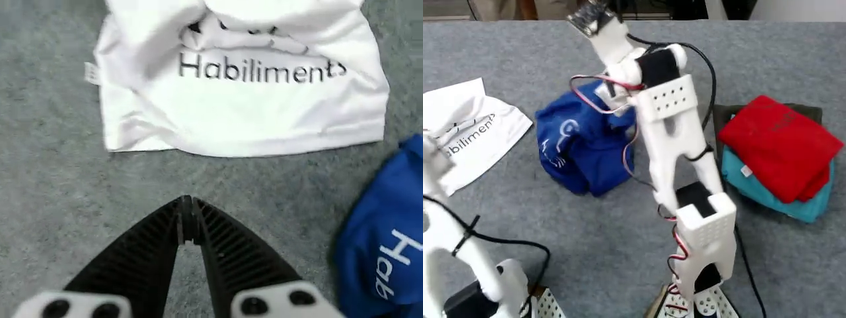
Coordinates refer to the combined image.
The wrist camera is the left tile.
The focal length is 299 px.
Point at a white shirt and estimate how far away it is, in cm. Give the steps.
Pixel: (244, 99)
Edges: (94, 78), (386, 78)
Span in the image = 386 - 94 = 292 px
Actual span ≈ 22.6 cm
Distance = focal length * actual span / span in the image = 299 * 22.6 / 292 = 23.1 cm
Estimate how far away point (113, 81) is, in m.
0.224
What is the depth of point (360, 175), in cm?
24.4
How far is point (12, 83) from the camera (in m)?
0.229
